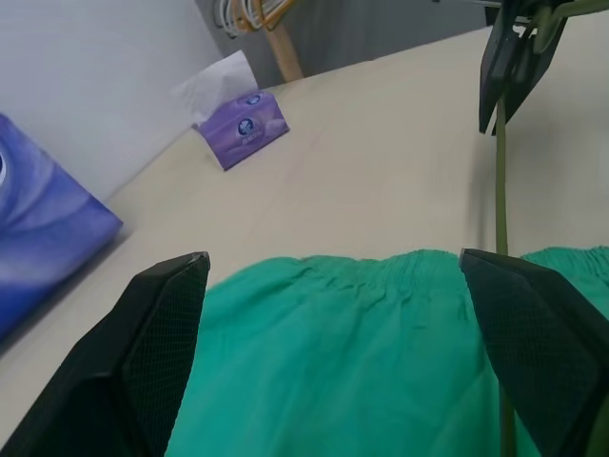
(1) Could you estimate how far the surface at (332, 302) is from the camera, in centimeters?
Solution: Somewhere near 24.3 cm.
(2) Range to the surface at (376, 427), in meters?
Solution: Approximately 0.173 m.
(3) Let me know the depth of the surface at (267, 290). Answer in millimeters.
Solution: Roughly 269 mm.
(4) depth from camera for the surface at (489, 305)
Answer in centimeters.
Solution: Roughly 8.9 cm.
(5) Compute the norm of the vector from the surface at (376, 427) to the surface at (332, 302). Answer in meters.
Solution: Roughly 0.084 m in a straight line.
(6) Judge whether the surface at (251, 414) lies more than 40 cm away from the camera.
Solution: no
